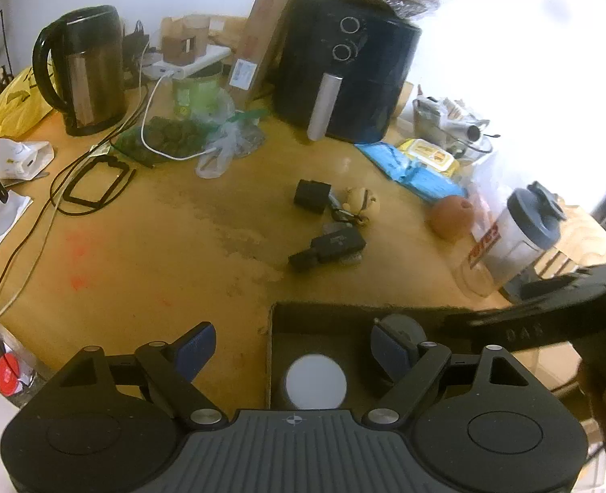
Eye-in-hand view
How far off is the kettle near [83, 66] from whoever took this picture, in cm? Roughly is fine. approx. 37 centimeters
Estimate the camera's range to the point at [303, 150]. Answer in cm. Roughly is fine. approx. 54 centimeters
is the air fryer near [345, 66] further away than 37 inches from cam no
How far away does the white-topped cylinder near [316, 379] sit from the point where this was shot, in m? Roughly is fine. approx. 0.23 meters
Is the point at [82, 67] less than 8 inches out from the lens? no
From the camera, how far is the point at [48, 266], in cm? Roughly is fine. approx. 29 centimeters
